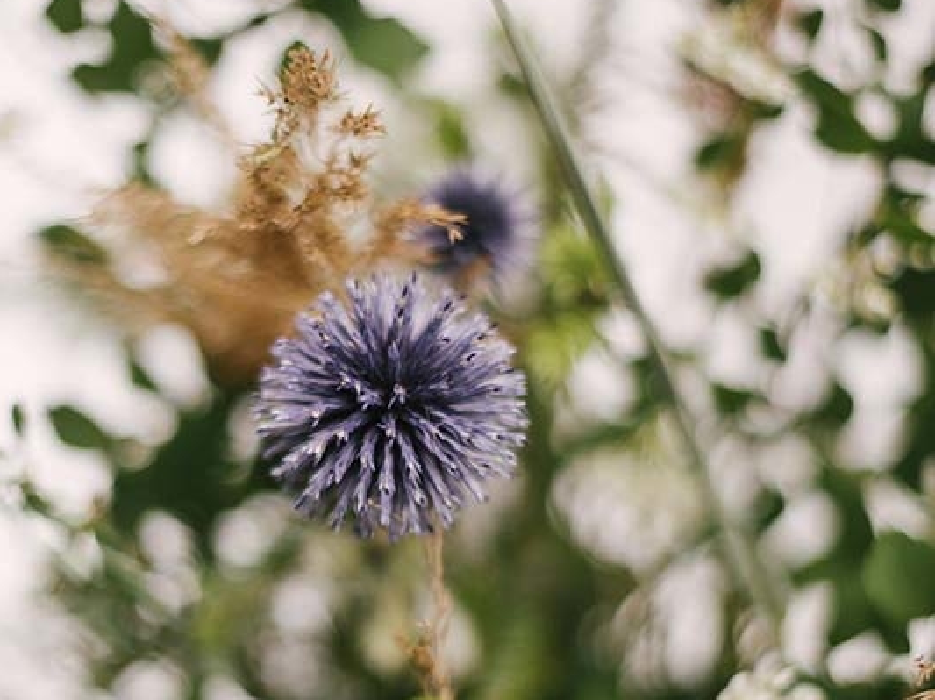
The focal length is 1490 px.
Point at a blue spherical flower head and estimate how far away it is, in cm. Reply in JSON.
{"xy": [390, 407], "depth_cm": 23.6}
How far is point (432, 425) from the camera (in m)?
0.234
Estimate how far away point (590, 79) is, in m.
0.351
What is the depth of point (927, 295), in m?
0.301
